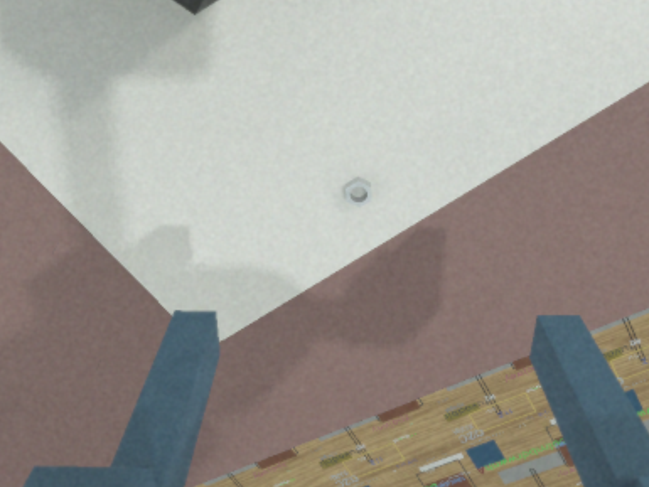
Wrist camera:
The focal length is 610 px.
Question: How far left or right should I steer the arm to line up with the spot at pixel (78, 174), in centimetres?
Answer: 11.1 cm to the left or so.

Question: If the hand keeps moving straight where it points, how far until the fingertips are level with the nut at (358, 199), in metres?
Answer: The nut at (358, 199) is 0.085 m ahead.

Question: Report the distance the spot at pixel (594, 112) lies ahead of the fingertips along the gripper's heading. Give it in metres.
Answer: Estimated 0.086 m.

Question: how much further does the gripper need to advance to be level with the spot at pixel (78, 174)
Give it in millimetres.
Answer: Still 89 mm.

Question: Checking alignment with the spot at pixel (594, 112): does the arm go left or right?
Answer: Hmm, right.

